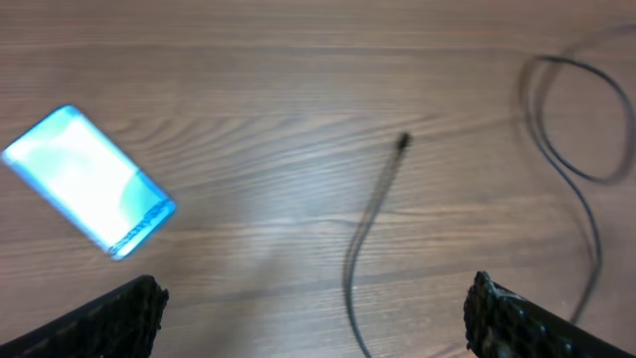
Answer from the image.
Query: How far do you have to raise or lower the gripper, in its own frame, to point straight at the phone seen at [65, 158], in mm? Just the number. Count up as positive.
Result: -50
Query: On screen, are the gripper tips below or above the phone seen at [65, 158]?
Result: below
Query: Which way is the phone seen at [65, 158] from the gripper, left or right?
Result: left
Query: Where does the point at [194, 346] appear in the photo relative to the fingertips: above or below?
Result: below
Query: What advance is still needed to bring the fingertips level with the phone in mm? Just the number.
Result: 226
